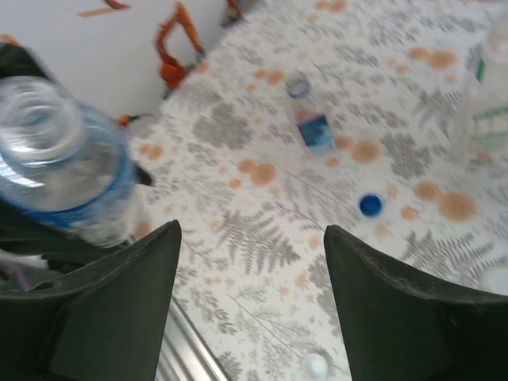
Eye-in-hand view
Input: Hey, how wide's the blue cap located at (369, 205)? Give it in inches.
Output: roughly 1.2 inches
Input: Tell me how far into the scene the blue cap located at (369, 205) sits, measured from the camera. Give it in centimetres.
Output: roughly 44.1 centimetres
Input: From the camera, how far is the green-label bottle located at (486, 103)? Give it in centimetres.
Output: roughly 30.8 centimetres
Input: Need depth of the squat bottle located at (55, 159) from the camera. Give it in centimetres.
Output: roughly 13.6 centimetres
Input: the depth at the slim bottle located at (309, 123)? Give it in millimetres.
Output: roughly 419 millimetres
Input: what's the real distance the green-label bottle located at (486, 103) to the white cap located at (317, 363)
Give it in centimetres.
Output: roughly 35.0 centimetres
